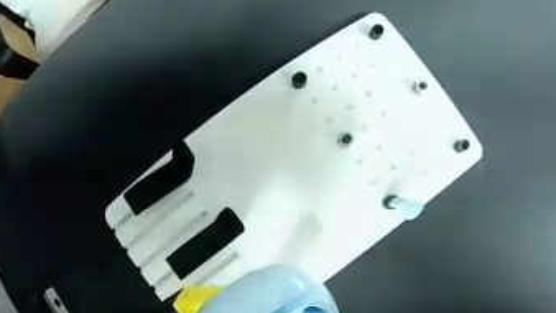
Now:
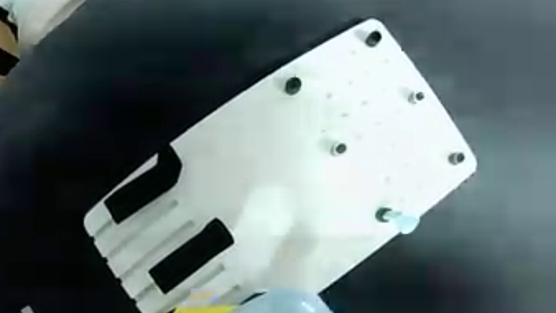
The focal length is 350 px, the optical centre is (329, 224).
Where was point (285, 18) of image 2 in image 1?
[289, 17]
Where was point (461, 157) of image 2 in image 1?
[466, 144]
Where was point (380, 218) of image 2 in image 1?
[387, 205]
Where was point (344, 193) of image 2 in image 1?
[350, 182]
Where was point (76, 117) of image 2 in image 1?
[95, 117]
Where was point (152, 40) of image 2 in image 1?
[164, 42]
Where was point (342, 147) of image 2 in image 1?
[348, 137]
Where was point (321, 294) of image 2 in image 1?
[327, 282]
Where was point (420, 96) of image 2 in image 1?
[423, 85]
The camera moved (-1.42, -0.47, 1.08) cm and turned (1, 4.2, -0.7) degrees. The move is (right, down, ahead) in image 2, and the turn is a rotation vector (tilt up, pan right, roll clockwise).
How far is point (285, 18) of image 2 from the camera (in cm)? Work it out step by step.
In image 1: (289, 17)
Lens distortion: too large to triangulate
Estimated depth ≈ 25.6 cm
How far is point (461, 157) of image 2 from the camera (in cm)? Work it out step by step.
In image 1: (466, 144)
Lens distortion: too large to triangulate
Estimated depth ≈ 27.6 cm
